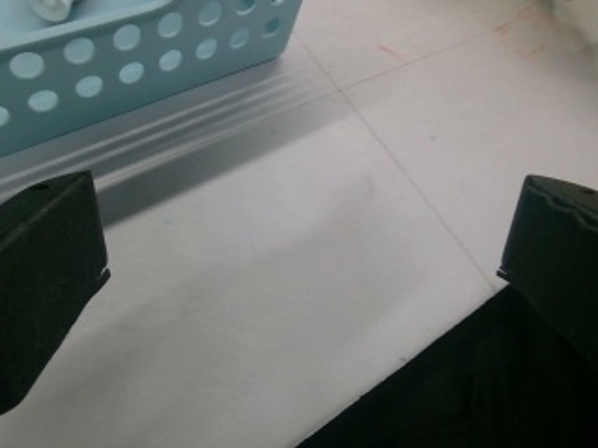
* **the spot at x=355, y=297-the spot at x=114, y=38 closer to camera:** the spot at x=114, y=38
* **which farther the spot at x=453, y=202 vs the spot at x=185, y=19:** the spot at x=453, y=202
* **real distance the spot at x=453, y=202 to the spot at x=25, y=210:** 0.158 meters
